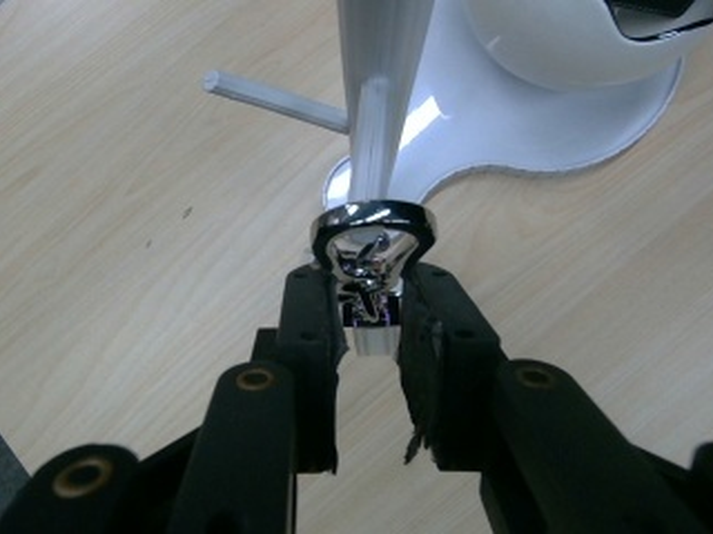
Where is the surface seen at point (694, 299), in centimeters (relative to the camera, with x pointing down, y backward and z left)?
(2.0, -30.5, -20.5)

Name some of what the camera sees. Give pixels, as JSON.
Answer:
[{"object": "keyring", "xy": [370, 261]}, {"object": "post", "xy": [379, 78]}]

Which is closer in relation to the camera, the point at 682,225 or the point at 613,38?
the point at 613,38

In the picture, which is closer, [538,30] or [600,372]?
[538,30]

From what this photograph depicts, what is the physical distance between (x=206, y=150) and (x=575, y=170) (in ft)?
0.788

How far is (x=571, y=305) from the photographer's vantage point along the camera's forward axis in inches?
12.03

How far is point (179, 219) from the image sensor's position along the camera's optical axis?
31.5cm

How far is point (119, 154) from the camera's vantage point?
1.049 feet

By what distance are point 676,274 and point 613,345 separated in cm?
5.8

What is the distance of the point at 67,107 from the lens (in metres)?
0.324

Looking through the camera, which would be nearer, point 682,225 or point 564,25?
point 564,25

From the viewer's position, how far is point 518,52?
25.7cm

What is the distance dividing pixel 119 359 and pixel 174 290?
0.058m

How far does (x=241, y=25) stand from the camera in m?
0.328

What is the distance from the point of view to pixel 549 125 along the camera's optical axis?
302mm

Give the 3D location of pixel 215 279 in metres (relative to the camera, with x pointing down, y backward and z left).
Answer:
(0.008, -0.311, 0.093)

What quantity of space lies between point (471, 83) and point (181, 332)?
0.243 meters

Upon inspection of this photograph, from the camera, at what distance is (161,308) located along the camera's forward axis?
1.015 feet
